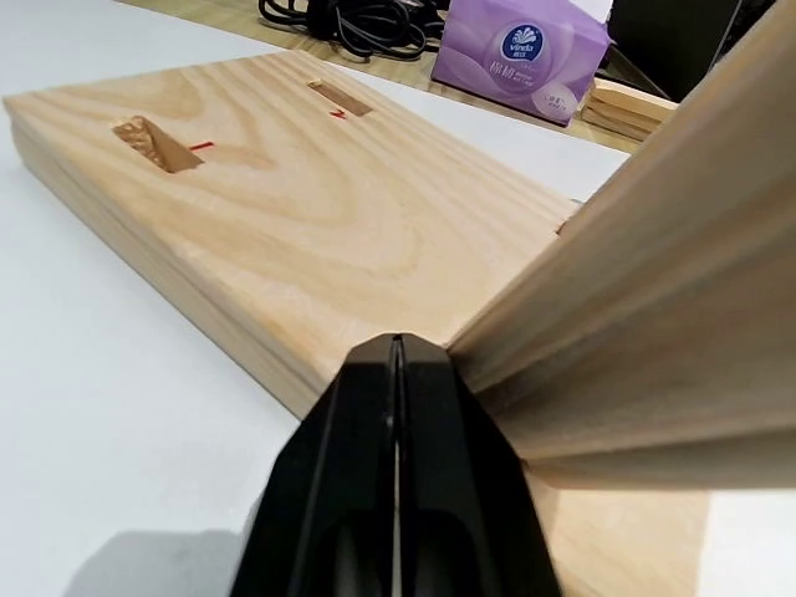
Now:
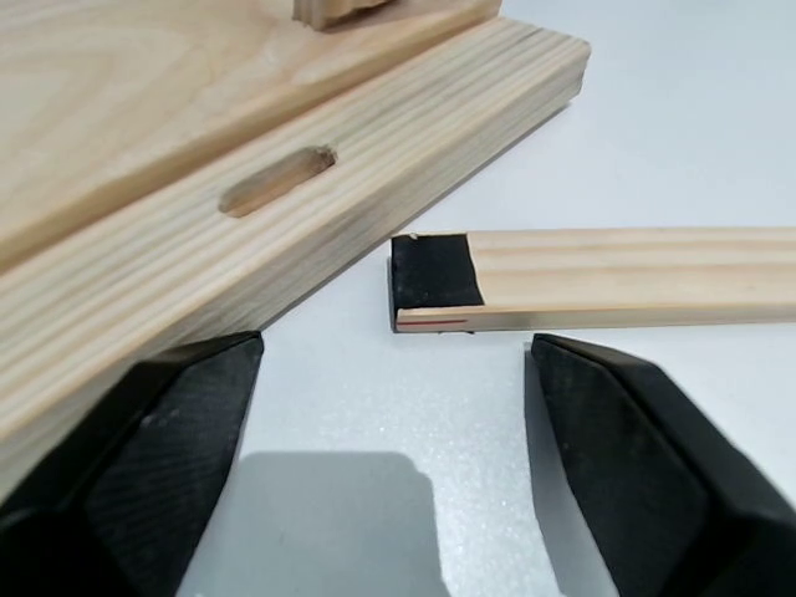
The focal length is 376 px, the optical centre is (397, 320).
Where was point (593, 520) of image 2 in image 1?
on the gripper
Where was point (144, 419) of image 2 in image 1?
on the gripper
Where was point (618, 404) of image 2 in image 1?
on the gripper
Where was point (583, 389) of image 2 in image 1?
on the gripper
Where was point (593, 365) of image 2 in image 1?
on the gripper
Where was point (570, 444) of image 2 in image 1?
on the gripper
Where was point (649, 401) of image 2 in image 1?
on the gripper
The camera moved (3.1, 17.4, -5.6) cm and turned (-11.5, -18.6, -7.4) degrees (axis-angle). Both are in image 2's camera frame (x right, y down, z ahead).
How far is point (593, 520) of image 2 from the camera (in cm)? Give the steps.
In image 1: it moves with the camera, so can't triangulate
Depth ≈ 7.0 cm
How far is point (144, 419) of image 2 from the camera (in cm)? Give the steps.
In image 1: it moves with the camera, so can't triangulate
Depth ≈ 5.8 cm
